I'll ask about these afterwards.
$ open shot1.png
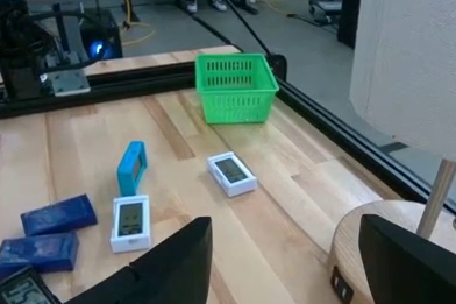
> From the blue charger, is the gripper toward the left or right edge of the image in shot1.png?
right
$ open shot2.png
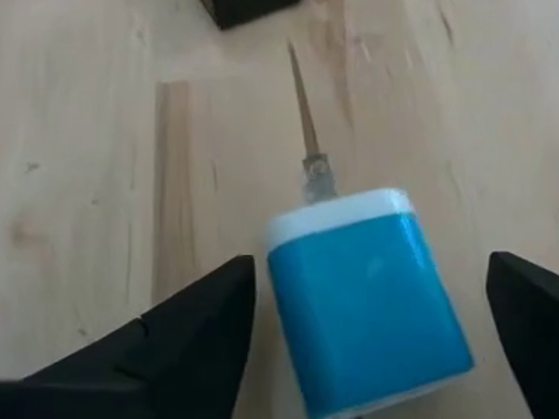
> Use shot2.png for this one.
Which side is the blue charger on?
right
